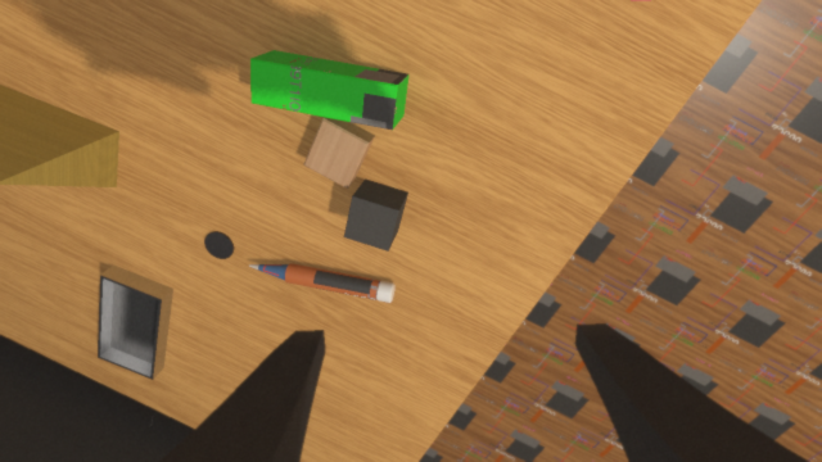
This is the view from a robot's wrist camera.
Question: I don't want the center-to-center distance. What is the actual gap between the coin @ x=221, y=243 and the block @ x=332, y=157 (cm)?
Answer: 9.2

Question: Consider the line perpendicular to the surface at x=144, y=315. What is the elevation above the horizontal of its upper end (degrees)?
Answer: 90

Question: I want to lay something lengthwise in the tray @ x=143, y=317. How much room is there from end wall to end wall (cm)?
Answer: 8.3

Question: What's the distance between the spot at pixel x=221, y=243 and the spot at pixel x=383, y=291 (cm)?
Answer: 12.1

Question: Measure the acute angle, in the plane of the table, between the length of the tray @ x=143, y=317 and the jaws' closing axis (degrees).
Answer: 70

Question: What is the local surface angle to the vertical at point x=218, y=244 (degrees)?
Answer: 90

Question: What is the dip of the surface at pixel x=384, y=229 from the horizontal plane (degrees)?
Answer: 0

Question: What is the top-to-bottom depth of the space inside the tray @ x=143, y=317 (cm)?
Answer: 1.2

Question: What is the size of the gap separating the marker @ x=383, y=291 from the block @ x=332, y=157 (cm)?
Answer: 6.8

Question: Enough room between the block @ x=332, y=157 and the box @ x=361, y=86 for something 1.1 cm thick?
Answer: no

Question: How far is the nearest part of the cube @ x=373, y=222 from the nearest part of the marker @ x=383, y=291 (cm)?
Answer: 3.7

